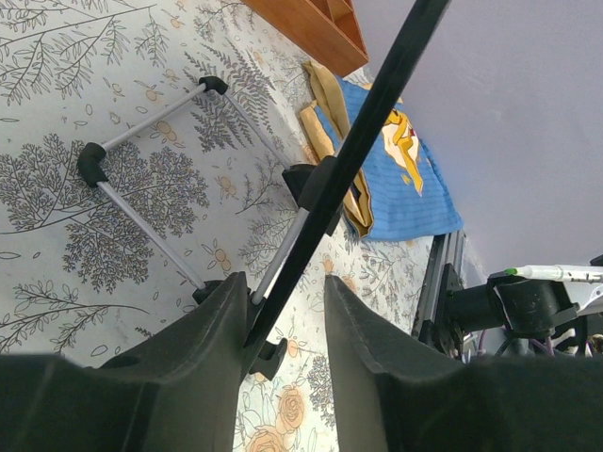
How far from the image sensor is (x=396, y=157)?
654mm

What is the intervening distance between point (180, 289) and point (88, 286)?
0.184 ft

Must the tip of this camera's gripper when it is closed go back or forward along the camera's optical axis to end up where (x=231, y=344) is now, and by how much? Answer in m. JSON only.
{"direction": "back", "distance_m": 0.050}

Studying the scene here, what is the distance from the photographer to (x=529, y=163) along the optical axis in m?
0.77

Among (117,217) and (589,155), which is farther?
(589,155)

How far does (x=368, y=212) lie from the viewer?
437 mm

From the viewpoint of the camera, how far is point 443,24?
28.33 inches

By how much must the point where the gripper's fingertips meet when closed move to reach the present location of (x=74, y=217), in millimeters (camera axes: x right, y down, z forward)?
(-111, -25, 55)

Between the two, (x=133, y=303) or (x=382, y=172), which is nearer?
(x=133, y=303)

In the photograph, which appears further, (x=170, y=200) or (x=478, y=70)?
(x=478, y=70)

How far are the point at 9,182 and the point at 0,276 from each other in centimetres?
4.6

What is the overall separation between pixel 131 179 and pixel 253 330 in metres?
0.15

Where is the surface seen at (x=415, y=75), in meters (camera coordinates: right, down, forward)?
(0.216, -0.285, 0.772)

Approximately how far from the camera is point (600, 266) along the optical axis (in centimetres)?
25.4

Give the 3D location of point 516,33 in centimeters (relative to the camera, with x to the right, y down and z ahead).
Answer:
(36.3, -32.5, 68.8)

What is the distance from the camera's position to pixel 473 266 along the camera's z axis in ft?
2.78

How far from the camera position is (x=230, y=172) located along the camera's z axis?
0.32 metres

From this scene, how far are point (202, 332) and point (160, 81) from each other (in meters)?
0.25

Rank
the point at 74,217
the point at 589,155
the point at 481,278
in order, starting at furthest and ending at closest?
the point at 481,278 > the point at 589,155 > the point at 74,217

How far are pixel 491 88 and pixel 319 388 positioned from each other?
0.66m

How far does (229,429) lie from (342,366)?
0.03 metres

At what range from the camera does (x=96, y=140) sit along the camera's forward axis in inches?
9.03

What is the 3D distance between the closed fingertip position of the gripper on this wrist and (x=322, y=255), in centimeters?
23.8

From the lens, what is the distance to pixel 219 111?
331 mm

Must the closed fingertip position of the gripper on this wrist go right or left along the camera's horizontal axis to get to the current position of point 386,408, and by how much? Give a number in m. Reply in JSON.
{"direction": "right", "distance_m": 0.016}

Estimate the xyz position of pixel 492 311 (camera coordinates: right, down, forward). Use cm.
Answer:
(26.0, 11.6, 55.4)

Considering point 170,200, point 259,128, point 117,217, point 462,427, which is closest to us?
point 462,427
